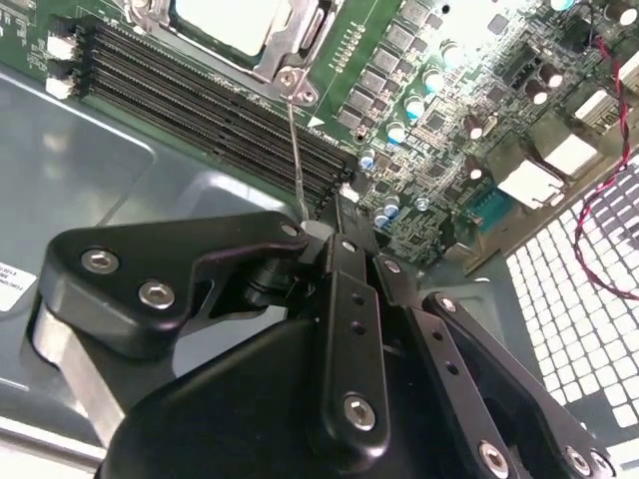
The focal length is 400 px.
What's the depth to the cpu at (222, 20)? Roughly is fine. That's 17 cm.
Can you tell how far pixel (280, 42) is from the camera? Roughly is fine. Approximately 17 cm.
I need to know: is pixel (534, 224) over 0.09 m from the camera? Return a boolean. True
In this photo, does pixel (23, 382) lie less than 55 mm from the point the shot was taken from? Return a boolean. False
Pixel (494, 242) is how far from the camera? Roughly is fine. That's 20 cm.
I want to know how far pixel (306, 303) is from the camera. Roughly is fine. Estimated at 11 cm.
